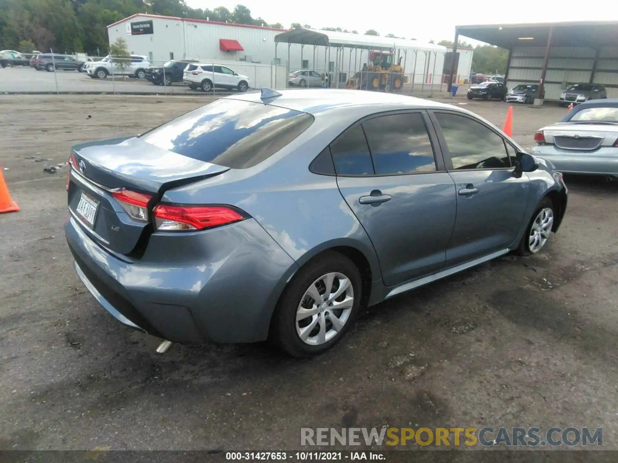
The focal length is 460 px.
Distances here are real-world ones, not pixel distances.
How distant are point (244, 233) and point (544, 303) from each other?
281cm

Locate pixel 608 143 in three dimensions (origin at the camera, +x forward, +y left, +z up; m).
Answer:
(6.89, -4.51, 1.32)

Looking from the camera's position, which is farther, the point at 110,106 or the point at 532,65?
the point at 532,65

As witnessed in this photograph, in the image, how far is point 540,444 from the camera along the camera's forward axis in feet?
7.90

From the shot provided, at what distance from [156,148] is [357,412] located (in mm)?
2061

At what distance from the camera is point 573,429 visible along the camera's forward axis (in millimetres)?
2506

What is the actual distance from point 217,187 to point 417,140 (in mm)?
1686

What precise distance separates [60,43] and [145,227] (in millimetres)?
84732

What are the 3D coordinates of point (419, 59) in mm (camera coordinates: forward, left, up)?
(49688, -11978, 18604)

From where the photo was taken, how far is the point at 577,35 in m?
31.1

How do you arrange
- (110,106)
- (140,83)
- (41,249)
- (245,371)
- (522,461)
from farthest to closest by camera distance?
(140,83) → (110,106) → (41,249) → (245,371) → (522,461)

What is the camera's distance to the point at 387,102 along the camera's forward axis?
342 centimetres

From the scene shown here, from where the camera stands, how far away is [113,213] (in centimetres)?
255

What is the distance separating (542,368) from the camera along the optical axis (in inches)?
118

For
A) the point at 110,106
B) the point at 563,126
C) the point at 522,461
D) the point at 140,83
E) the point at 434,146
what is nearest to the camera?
the point at 522,461

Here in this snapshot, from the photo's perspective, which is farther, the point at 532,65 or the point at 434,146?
the point at 532,65

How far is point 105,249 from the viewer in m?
2.66

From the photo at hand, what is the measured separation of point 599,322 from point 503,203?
1.19 metres

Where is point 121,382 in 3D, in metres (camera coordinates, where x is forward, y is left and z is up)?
(2.71, 1.11, -0.89)

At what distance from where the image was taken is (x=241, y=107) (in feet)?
11.1

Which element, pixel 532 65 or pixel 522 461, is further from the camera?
pixel 532 65

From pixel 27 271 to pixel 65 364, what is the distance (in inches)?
63.0

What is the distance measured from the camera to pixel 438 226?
3.45 metres
